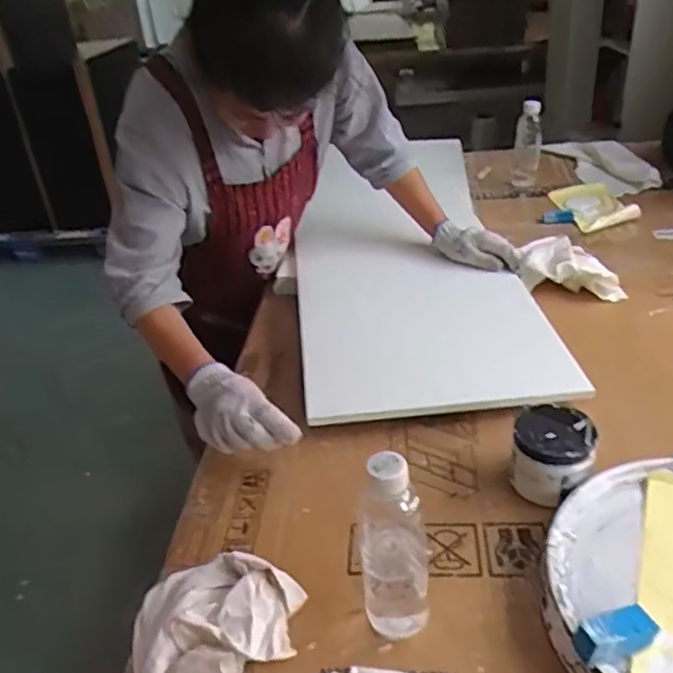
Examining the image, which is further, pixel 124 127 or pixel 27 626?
pixel 27 626

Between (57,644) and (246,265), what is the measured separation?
1.07 meters

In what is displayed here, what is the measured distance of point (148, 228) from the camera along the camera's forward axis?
855mm

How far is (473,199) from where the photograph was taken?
1.32m

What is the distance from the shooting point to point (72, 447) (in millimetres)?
1657

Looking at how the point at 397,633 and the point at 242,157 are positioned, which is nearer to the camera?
the point at 397,633

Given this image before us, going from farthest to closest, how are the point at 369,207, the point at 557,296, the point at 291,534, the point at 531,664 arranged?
the point at 369,207
the point at 557,296
the point at 291,534
the point at 531,664

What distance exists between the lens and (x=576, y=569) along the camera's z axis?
0.58 m

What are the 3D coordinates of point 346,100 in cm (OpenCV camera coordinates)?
(1.5, -34.1, 93.1)

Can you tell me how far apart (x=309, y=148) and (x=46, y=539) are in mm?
1187

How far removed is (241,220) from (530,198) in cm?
65.8

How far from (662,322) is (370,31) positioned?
1715 mm

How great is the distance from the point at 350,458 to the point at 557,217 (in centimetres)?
70.8

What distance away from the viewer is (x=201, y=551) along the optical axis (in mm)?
675

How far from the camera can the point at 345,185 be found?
3.519 ft

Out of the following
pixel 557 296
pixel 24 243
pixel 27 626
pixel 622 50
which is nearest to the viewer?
pixel 557 296

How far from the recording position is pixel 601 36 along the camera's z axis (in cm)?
178.2

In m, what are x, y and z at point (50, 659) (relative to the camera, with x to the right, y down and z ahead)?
(-0.659, 0.746, 1.491)

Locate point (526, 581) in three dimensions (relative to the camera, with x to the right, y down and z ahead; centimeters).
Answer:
(17.9, 23.0, 60.6)

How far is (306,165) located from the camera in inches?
37.30

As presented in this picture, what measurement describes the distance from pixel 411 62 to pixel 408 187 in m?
1.45

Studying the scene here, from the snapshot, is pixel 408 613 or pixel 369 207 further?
pixel 369 207

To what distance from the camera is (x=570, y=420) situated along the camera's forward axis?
26.22 inches
